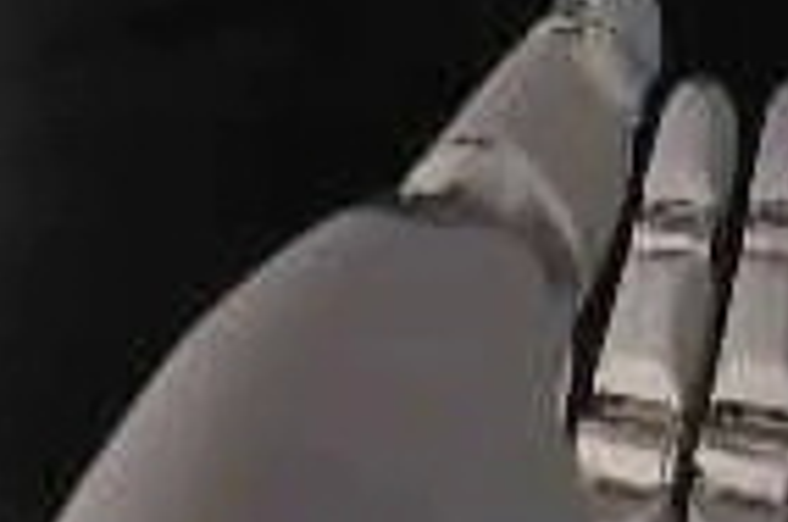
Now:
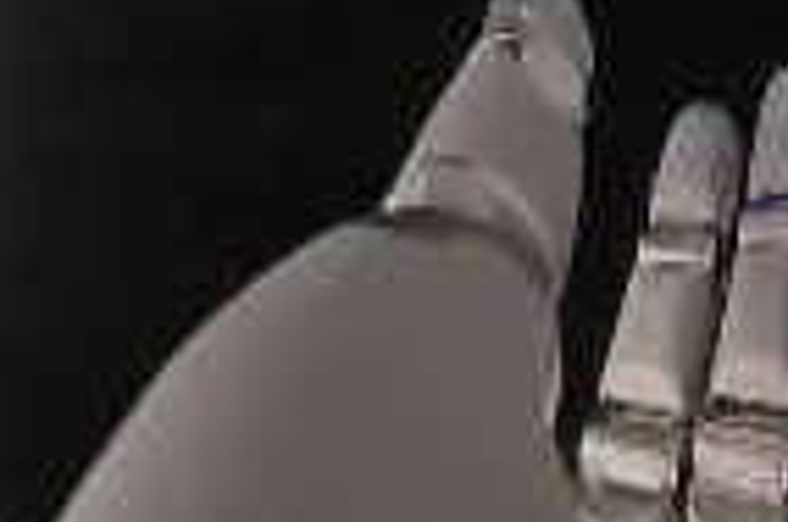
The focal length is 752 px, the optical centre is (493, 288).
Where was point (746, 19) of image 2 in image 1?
out of view
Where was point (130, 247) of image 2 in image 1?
[119, 219]
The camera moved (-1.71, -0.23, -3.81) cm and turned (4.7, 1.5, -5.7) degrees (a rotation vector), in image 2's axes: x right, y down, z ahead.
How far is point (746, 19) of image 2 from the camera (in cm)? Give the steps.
Same point in image 1: out of view, so can't triangulate
Estimated depth ≈ 68.2 cm
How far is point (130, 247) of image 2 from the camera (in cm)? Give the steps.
Same point in image 1: (119, 219)
Lens distortion: too large to triangulate
Estimated depth ≈ 91.5 cm
